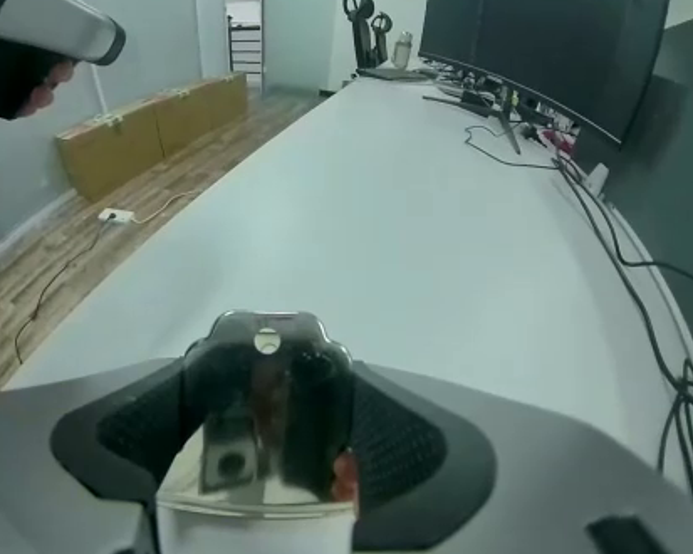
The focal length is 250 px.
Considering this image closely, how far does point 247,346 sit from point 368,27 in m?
1.503

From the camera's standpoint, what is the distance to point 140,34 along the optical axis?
0.924 meters

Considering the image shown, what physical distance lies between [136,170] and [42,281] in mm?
1033

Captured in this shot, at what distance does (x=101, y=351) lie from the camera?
0.309 feet

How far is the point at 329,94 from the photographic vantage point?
3111 mm

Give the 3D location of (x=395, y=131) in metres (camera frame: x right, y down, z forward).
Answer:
(0.087, -0.224, 0.372)

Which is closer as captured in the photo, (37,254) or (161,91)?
(37,254)

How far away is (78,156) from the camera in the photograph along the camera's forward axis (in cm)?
81.1

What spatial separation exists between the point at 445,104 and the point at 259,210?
2.186 feet

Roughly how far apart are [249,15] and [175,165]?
2.752 m

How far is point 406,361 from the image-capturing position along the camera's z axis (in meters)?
0.144

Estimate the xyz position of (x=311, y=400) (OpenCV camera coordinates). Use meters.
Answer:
(-0.012, 0.049, 0.098)

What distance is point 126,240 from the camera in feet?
3.207

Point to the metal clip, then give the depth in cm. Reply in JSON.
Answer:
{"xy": [264, 393], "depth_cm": 9.0}

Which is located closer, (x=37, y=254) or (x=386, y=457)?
(x=386, y=457)

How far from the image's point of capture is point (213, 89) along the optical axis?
1.720 metres

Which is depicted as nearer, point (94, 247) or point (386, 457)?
point (386, 457)

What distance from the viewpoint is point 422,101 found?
57.5 centimetres
